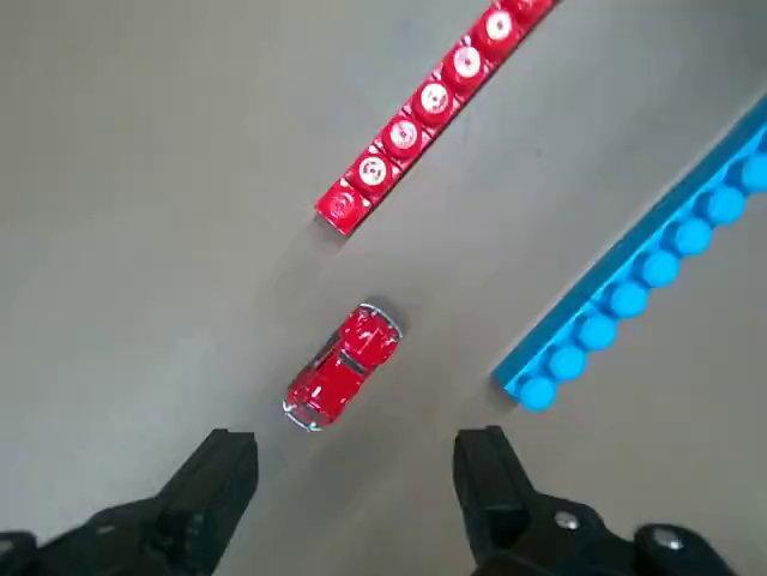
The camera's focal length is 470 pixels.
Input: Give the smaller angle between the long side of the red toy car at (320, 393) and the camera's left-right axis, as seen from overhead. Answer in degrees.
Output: 49 degrees
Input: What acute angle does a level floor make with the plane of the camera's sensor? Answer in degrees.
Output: 9 degrees
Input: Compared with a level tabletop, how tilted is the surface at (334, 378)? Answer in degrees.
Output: 2 degrees
